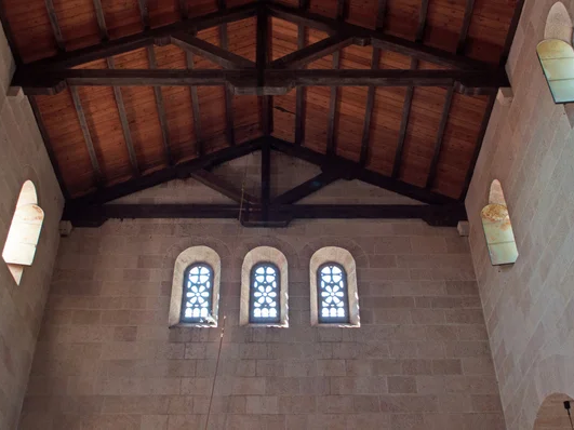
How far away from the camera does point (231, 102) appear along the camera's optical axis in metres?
11.0

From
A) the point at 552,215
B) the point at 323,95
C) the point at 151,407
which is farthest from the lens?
the point at 323,95

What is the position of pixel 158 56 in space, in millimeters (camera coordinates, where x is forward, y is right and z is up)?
(9854, -1855, 2283)

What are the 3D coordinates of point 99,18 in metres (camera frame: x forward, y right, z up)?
(8.92, -2.44, 2.56)

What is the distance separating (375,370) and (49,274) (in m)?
4.92

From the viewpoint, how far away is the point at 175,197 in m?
11.2

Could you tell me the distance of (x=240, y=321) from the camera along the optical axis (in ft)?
32.2

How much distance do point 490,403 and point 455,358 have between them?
74cm

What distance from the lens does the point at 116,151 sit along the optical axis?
1074 cm

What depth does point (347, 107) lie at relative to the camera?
35.2ft

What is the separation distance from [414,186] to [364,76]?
109 inches

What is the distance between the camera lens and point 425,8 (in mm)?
8779

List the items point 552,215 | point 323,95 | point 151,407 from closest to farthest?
point 552,215 < point 151,407 < point 323,95

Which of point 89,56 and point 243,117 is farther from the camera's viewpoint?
point 243,117

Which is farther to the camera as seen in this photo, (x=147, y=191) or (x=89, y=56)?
(x=147, y=191)

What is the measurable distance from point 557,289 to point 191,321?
5.15 m

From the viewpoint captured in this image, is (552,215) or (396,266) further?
(396,266)

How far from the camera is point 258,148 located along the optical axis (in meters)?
11.9

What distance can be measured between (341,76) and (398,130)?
6.15 ft

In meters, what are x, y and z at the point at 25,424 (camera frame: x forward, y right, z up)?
(8.83, -3.39, -2.71)

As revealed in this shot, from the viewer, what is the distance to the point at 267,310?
33.4ft

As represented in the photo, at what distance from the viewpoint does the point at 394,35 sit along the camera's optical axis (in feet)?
30.8

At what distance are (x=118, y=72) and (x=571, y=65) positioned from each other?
5553 mm
